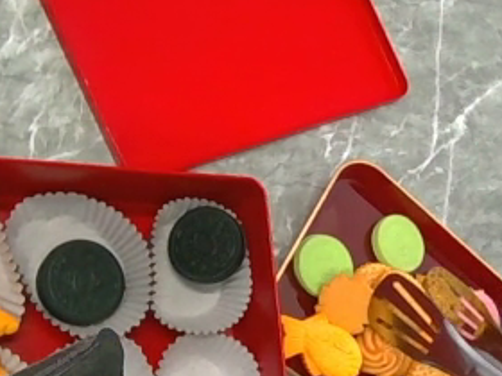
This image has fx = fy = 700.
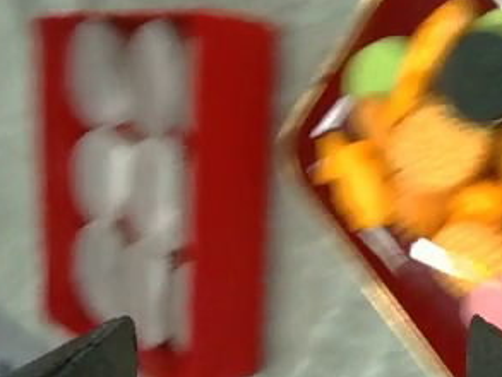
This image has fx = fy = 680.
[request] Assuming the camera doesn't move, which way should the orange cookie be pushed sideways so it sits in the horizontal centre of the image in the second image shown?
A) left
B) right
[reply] A
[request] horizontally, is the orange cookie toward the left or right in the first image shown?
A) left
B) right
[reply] B
